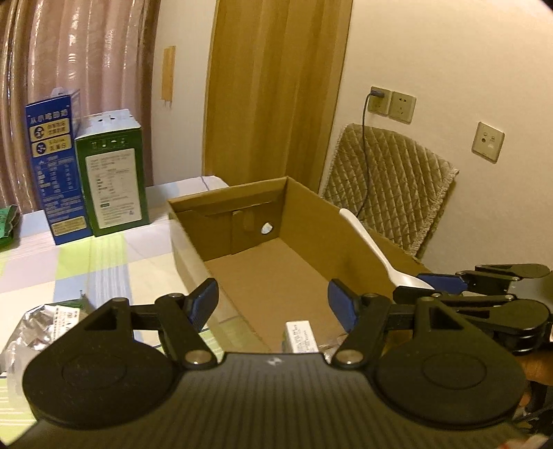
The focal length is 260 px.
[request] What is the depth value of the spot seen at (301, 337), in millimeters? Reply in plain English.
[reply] Estimated at 241 mm.
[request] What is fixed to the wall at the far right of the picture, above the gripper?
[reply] A wall socket or switch plate
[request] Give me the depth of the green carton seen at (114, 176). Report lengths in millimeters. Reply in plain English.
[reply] Looks like 393 mm.
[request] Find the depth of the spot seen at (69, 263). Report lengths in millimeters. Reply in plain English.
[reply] 349 mm, roughly.
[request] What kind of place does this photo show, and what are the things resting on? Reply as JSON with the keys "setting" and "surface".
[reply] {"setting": "indoor room", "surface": "table with a pale covering"}
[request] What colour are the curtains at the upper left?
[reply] Brownish pink
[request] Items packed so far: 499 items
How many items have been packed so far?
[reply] 499 items
